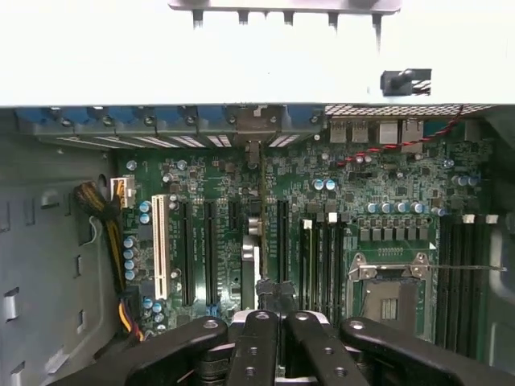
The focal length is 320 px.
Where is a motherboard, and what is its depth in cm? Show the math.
Location: (285, 227)
Opposite edges: (124, 230), (451, 230)
Apparent size = 451 − 124 = 327 px
Real size ≈ 28.1 cm
Distance = focal length × real size ÷ apparent size = 320 × 28.1 ÷ 327 = 27.5 cm
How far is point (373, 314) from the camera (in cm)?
27.9
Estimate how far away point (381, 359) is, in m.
0.09
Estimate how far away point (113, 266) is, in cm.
26.0
